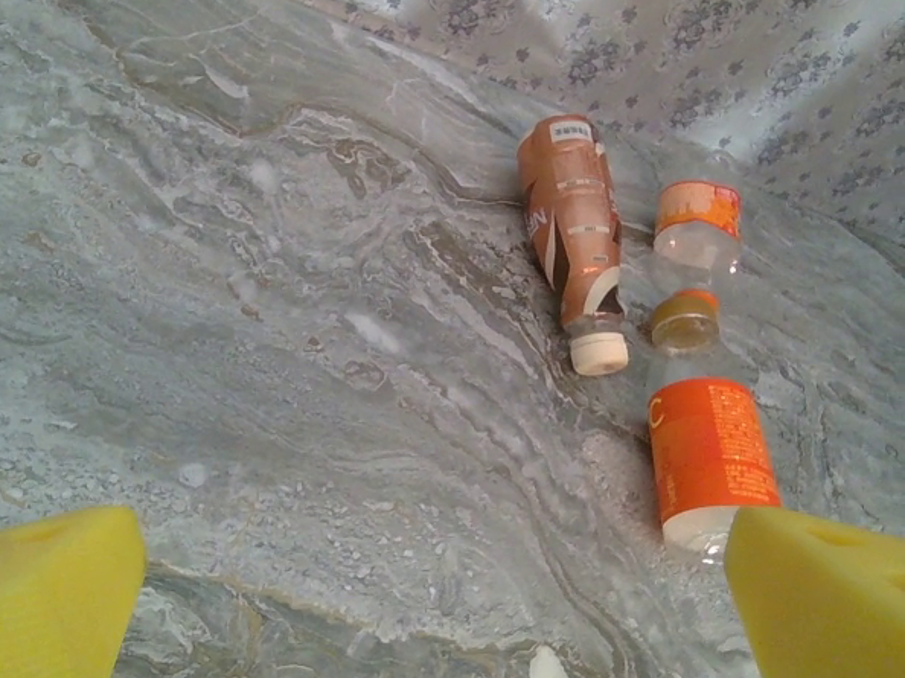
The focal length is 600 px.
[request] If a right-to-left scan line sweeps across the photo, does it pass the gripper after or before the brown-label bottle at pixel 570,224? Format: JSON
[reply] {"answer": "after"}
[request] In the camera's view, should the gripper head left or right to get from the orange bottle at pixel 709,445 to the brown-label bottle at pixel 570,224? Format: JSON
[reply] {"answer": "left"}
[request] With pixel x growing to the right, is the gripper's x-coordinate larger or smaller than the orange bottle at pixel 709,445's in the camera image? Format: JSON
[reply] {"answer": "smaller"}
